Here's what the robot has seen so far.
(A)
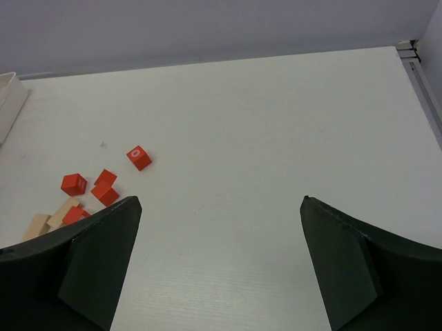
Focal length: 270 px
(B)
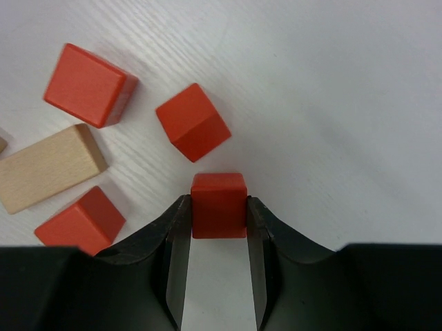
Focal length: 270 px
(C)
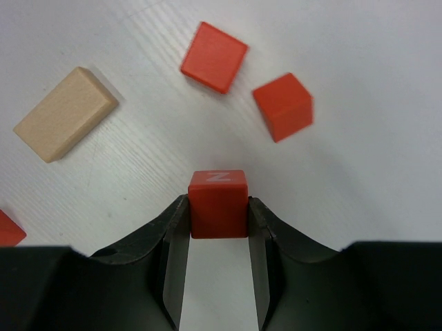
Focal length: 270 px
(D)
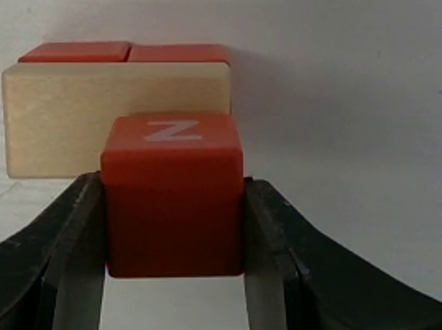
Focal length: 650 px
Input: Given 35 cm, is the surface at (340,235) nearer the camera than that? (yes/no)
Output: yes
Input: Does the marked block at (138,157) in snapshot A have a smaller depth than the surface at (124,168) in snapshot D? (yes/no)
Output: no
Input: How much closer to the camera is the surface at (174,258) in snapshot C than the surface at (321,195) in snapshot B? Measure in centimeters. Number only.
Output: 8.0
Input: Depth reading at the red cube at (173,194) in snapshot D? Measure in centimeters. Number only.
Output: 13.6
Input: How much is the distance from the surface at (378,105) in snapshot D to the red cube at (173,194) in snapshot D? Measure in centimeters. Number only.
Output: 10.1
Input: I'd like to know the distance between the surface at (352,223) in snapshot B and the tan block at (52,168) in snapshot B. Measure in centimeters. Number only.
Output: 19.1
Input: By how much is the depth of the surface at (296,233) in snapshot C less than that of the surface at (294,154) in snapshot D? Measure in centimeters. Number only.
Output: 12.5
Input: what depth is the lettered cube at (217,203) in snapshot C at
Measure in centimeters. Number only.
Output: 13.3
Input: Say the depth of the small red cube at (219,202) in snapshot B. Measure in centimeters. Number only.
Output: 14.1
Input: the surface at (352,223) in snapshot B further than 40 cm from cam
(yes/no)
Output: no
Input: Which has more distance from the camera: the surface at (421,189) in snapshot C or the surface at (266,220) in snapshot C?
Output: surface at (421,189) in snapshot C
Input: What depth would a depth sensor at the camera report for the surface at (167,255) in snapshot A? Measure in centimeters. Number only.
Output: 40.4
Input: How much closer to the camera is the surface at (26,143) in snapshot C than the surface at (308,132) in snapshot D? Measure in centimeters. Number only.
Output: 4.5
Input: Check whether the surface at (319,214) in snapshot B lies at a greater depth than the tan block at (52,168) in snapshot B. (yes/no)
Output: yes
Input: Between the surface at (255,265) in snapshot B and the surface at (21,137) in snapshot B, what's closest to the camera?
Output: surface at (255,265) in snapshot B
